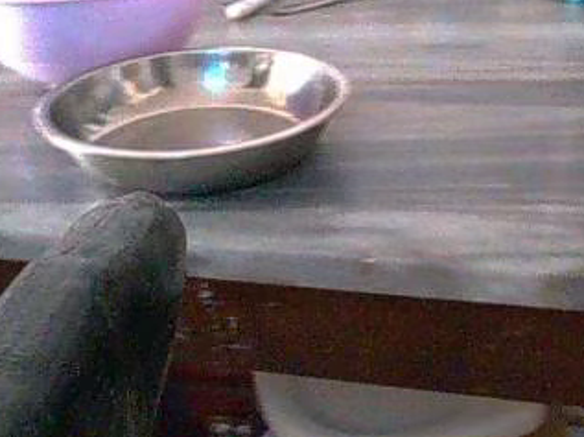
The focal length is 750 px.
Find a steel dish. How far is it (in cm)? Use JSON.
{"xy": [192, 113], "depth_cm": 37.7}
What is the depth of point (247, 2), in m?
0.593
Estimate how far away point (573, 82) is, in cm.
43.8
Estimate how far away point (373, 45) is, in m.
0.516
